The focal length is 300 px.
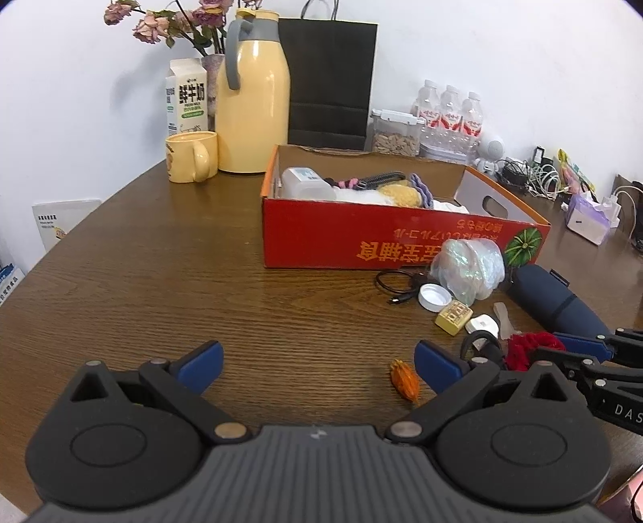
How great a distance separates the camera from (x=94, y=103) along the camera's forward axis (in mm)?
602

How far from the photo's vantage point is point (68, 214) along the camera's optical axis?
2.587 feet

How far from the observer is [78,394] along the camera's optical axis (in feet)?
0.20

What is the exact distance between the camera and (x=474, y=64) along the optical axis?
578 millimetres

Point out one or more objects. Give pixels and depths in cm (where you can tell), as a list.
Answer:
- yellow thermos (252,96): 43.8 cm
- tissue pack (593,217)

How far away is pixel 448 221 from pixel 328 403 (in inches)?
7.55

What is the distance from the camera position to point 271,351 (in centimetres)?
20.3

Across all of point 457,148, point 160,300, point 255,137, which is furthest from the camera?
point 457,148

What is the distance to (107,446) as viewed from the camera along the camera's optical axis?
43 millimetres

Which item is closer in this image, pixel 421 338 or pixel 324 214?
pixel 421 338

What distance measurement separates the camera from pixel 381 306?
9.87 inches

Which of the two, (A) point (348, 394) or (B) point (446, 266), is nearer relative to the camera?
(A) point (348, 394)

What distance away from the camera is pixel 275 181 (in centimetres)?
35.4

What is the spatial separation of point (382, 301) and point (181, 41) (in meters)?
0.79

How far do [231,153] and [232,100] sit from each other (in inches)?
3.82

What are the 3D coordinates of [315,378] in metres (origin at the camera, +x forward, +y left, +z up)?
(0.188, 0.003, -0.071)

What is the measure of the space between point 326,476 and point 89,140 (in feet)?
3.42

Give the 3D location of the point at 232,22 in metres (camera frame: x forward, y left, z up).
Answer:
(0.336, 0.136, 0.383)
